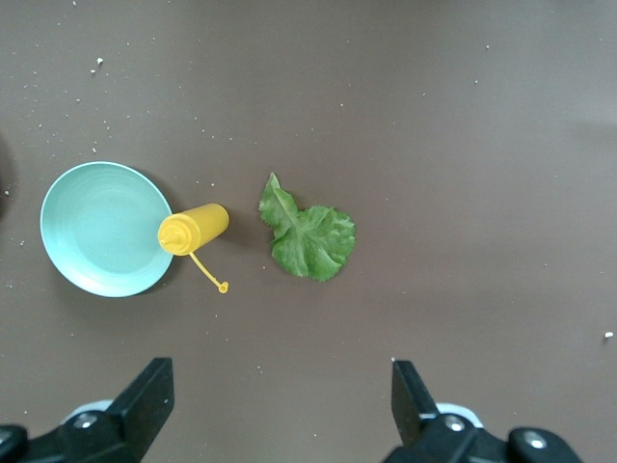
From the camera's view, the green lettuce leaf is not on which side of the yellow squeeze bottle @ 187,231: right or left?
Left.
If the arm must stay on the far side of the green lettuce leaf from the yellow squeeze bottle @ 187,231, which side of the green lettuce leaf should it be on, left or right?
Right.
